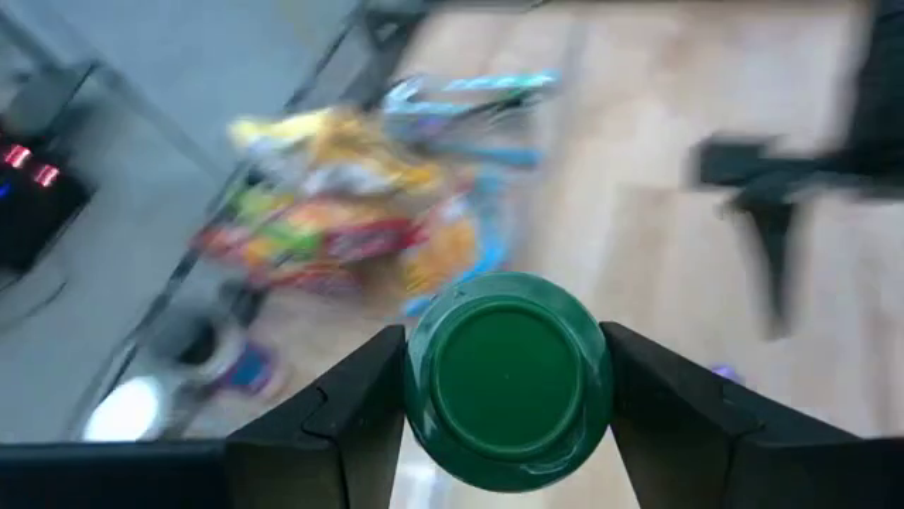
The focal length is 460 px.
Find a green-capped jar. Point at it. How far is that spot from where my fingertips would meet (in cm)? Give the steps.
Where the fingertips would meet: at (498, 339), depth ≈ 11.0 cm
Green-capped jar: at (509, 382), depth ≈ 8.3 cm
Forward = object depth - fingertip depth = 8.3 - 11.0 = -2.7 cm
Right of the fingertips ≈ 0.0 cm
Down from the fingertips ≈ 0.3 cm
Distance = sqrt(forward^2 + right^2 + down^2) = sqrt((-2.7)^2 + 0.0^2 + 0.3^2) = 2.7 cm
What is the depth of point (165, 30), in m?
2.69
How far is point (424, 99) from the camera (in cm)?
53.7
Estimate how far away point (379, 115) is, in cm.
55.0
